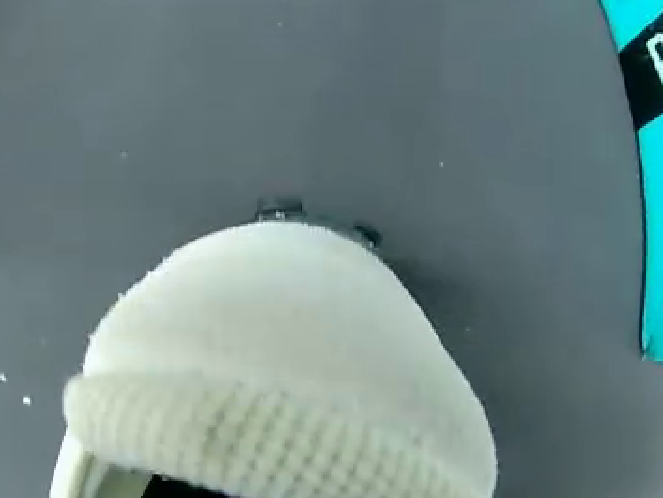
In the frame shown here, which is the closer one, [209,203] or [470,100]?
[209,203]

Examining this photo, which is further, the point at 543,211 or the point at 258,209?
the point at 543,211

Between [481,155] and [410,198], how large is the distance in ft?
0.136

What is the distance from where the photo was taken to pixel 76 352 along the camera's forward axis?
0.123 metres

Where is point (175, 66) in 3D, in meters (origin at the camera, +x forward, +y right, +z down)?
(0.144, -0.061, -0.078)

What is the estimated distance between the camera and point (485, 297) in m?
0.152

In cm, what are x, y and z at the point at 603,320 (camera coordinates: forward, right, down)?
(16.2, 13.7, 3.0)

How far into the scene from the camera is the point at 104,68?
0.140 metres

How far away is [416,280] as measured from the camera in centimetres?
14.8

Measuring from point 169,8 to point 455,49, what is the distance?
132 mm

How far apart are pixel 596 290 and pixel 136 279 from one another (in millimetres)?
204

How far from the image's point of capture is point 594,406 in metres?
0.156

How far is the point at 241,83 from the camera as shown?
0.147 meters

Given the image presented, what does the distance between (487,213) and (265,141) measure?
0.304ft

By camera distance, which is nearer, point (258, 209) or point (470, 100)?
point (258, 209)

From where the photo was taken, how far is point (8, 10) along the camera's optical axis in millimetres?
136

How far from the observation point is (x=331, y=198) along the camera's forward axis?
146 millimetres

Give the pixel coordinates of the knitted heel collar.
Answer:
(280,397)
